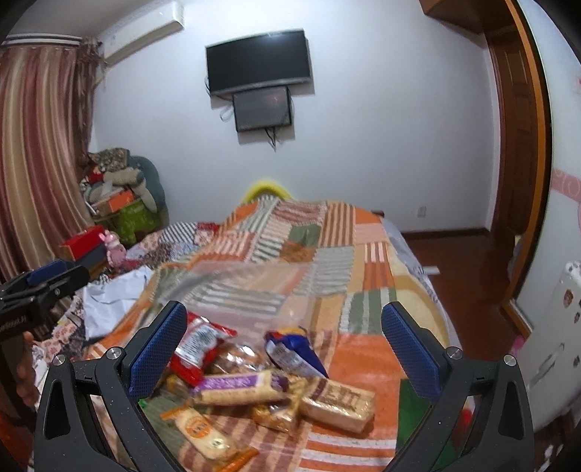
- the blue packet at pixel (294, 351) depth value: 24.3 centimeters
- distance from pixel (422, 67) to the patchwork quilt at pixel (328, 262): 174.3 centimeters
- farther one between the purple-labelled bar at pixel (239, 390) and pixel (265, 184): pixel (265, 184)
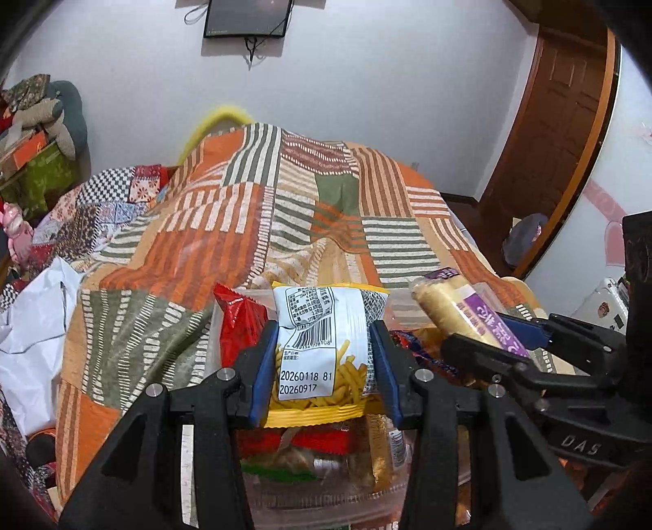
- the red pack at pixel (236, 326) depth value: 14.1 centimeters
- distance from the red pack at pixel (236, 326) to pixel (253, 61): 133.8 centimeters
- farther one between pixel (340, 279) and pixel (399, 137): pixel (399, 137)
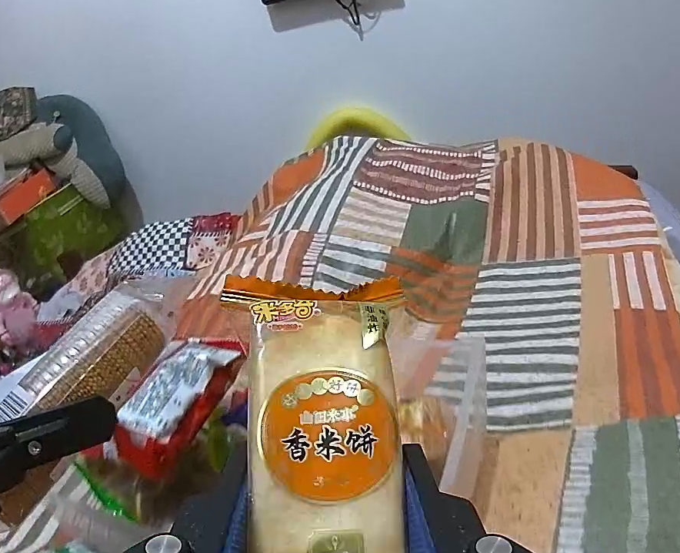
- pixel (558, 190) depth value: 58.8 centimeters
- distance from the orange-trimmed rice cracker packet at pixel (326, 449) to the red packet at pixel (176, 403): 18.2 centimeters
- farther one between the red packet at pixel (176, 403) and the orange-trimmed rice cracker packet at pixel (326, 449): the red packet
